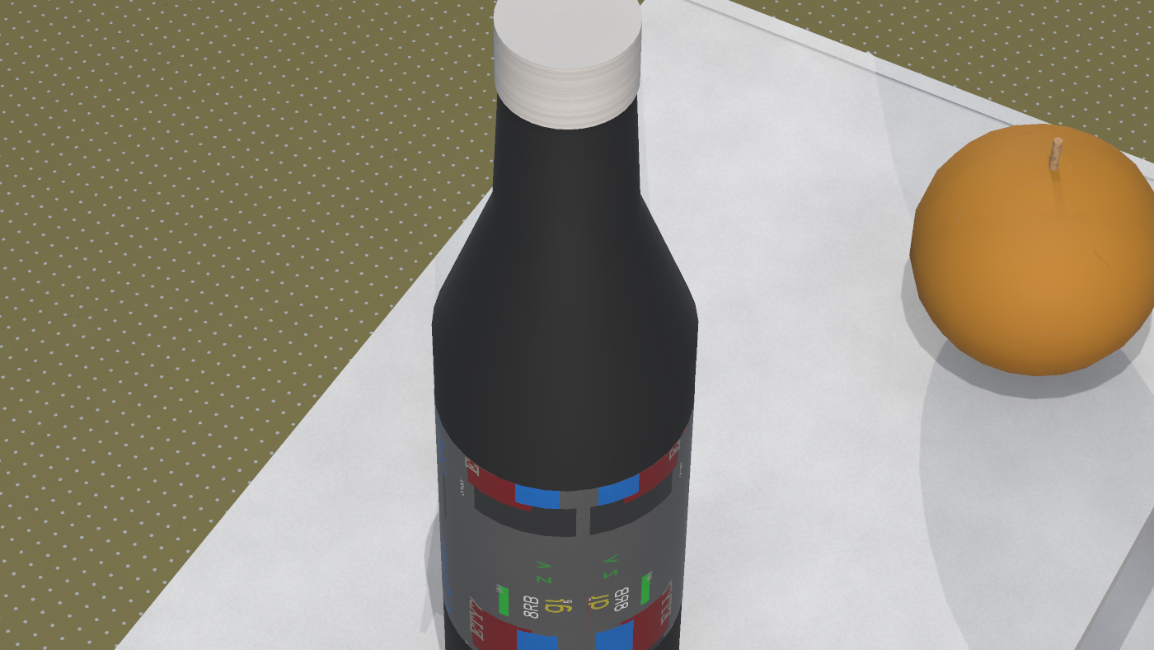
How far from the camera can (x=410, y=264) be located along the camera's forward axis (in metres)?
2.549

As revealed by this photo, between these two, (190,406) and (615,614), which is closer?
(615,614)

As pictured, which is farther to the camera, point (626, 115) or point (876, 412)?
point (876, 412)

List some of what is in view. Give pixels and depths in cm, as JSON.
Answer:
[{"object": "bottle", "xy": [565, 360], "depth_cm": 64.2}]

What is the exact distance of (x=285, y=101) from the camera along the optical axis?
267.9 centimetres

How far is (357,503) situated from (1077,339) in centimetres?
20.0

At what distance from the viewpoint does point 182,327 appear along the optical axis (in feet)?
8.200

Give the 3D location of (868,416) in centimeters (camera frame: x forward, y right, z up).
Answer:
(83.2, 8.1, -2.6)

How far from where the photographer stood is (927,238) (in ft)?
2.676

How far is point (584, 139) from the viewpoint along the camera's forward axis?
1.990 ft

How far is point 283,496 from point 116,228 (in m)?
1.796

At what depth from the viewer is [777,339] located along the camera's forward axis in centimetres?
85.0

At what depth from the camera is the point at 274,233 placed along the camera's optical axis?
257.2 cm

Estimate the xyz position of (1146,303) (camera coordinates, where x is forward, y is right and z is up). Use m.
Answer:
(0.812, 0.155, 0.006)

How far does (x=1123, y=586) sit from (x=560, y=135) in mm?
429

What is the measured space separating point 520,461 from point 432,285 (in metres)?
0.207

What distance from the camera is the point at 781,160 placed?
89.8 centimetres

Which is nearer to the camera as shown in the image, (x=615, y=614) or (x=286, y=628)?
(x=615, y=614)
